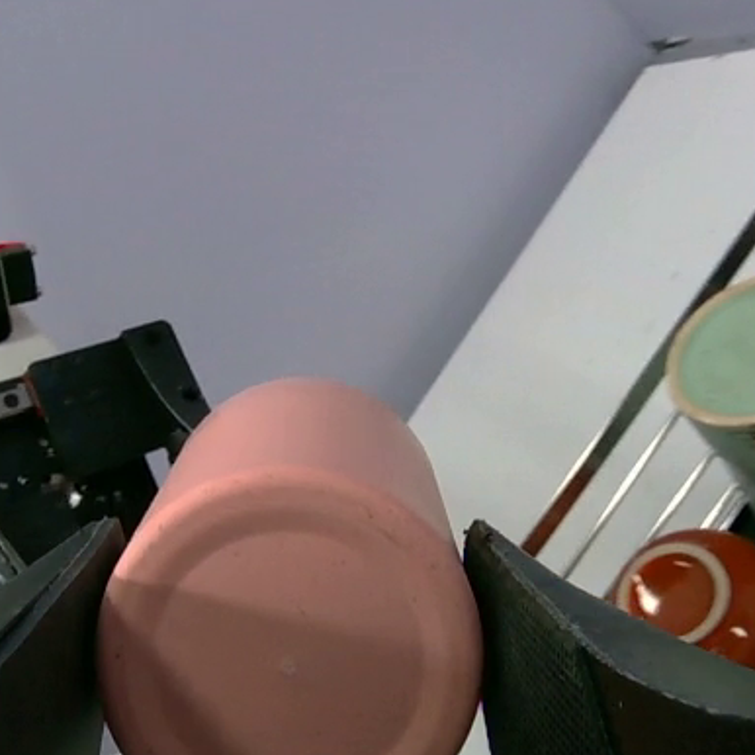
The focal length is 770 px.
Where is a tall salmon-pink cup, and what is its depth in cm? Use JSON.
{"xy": [290, 646], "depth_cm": 11.3}
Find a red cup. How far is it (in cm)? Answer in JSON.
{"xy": [707, 587], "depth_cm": 32.7}
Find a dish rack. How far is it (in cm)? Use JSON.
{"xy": [646, 466], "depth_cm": 53.2}
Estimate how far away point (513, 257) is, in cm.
82.2
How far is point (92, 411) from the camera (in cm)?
28.8
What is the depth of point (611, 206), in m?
0.70
